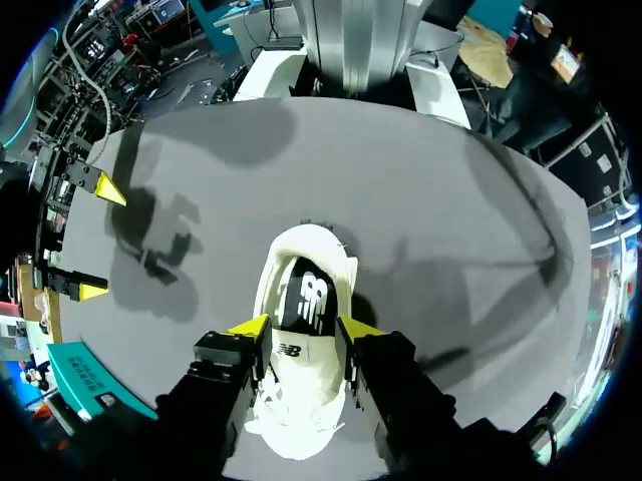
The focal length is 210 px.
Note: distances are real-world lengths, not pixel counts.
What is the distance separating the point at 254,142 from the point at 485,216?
0.362m

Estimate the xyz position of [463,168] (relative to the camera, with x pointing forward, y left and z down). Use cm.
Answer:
(25.2, -23.0, -10.8)

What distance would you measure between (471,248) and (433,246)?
6.5 centimetres

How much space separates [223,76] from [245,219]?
1.927 m

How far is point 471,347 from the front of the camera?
206 millimetres

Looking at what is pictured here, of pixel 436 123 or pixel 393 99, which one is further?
pixel 393 99

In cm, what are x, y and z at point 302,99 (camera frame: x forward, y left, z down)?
(29.5, 1.8, -23.1)

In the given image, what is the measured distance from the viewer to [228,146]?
29.0 cm

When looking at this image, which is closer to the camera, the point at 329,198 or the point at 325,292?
the point at 325,292

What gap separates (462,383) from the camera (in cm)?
19.6

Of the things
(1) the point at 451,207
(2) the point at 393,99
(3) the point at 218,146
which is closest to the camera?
(1) the point at 451,207

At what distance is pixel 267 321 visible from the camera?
107 millimetres

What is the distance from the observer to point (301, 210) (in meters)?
0.261

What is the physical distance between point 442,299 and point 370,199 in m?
0.158

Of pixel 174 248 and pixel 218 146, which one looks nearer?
pixel 174 248

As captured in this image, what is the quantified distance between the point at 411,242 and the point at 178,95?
2294 millimetres

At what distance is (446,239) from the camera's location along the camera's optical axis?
0.238 meters

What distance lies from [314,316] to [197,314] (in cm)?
17.1

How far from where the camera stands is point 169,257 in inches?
10.50

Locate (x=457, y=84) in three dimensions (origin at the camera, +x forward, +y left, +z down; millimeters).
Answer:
(1101, -1214, -1306)

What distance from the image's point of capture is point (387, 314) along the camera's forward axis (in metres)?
0.230

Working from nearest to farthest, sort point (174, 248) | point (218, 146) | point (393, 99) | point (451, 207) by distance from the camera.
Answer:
1. point (451, 207)
2. point (174, 248)
3. point (218, 146)
4. point (393, 99)

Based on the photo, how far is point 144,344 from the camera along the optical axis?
244 millimetres
